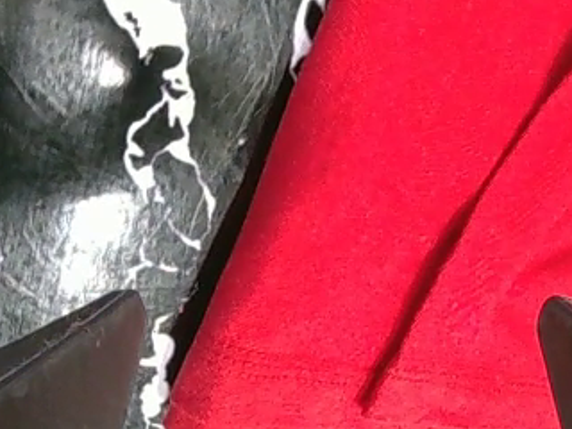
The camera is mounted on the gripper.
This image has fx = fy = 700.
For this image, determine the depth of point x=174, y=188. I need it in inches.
About 7.8 inches.

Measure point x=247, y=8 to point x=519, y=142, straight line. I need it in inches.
About 3.8 inches.

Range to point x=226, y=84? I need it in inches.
About 7.6 inches.

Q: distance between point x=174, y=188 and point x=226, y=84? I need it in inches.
About 1.3 inches.

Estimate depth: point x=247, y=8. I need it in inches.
About 7.4 inches.

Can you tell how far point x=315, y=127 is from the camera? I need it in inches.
About 7.7 inches.

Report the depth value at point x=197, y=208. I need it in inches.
About 8.0 inches.

